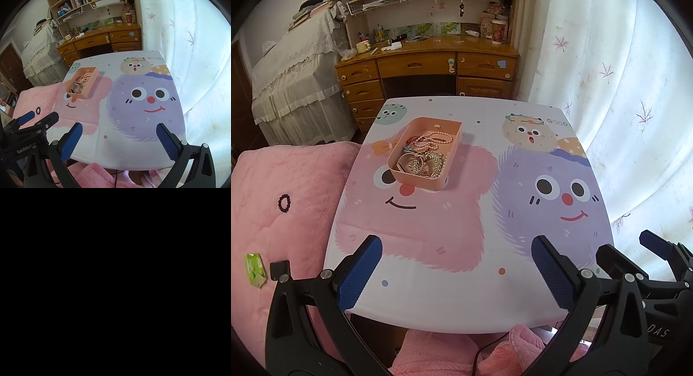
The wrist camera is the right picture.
what's the real distance the wooden desk at (427, 69) to the cartoon-print table at (433, 290)
(1) 99.8 inches (2) 64.6 inches (3) 154.2 inches (4) 41.8 inches
Answer: 4
From where the camera stands, is the wooden desk at (427, 69) or the cartoon-print table at (433, 290) closer?
(1) the cartoon-print table (2) the wooden desk
Answer: 1
What's the 3D distance the point at (493, 82) to the point at (327, 264)?
(1) 69.3 inches (2) 44.1 inches (3) 28.1 inches (4) 109.0 inches
Answer: 2
Quick one: the pink rectangular box at (433, 180) nearer the lens than the point at (454, 166)?
(1) Yes (2) No
Answer: 1
The point at (327, 264) or the point at (354, 93), which one's closer?
(1) the point at (327, 264) (2) the point at (354, 93)
Answer: 1
